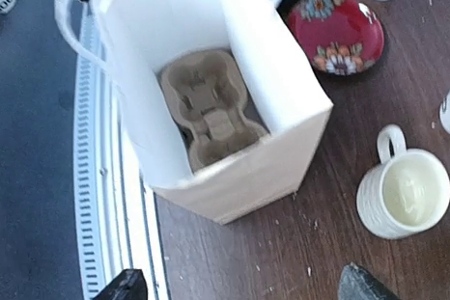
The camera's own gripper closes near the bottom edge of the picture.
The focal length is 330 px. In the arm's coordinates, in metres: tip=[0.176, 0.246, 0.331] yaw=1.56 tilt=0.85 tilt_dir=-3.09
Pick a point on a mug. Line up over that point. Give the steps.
Mug: pixel (405, 192)
Spot straight below the gripper: (262, 264)
Gap right in the image ~ 0.193 m
Gap up in the image ~ 0.076 m
Image right, in the arm's axes = (cos(yaw), sin(yaw)) = (cos(1.56), sin(1.56)) = (0.011, 1.000)
Image up, in the arm's axes = (-sin(yaw), cos(yaw)) = (-1.000, 0.011)
Move = gap right * image right + gap up * image up = 0.193 * (0.011, 1.000) + 0.076 * (-1.000, 0.011) = (-0.074, 0.194) m
Target = tip + move = (0.176, 0.246) + (-0.074, 0.194) = (0.102, 0.440) m
Distance to move = sqrt((-0.074)**2 + 0.194**2) = 0.208 m
Lined up to begin with (within 0.02 m)? 0.208 >= 0.02, so no
